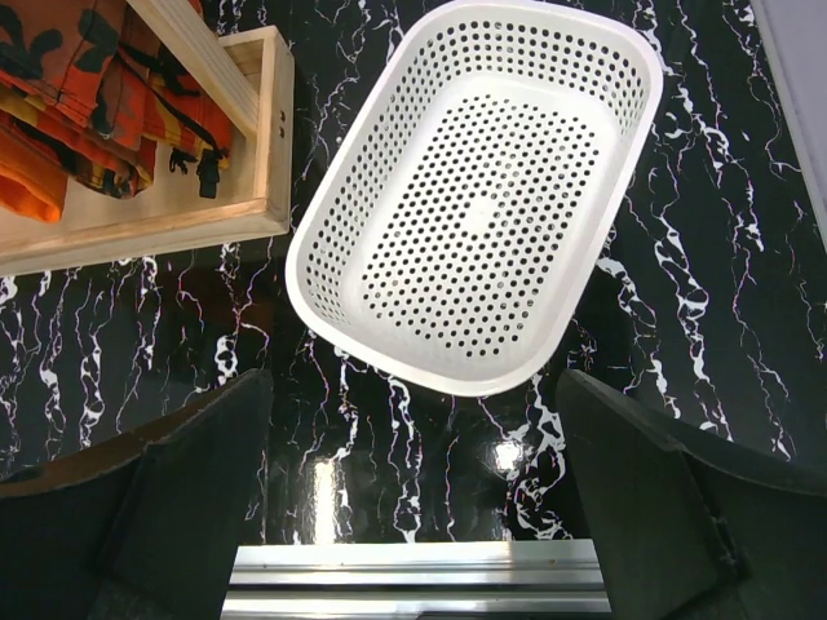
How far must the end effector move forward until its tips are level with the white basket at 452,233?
30.5 cm
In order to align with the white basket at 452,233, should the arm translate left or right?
Right
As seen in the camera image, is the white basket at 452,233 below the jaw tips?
No
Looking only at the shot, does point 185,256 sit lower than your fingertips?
No
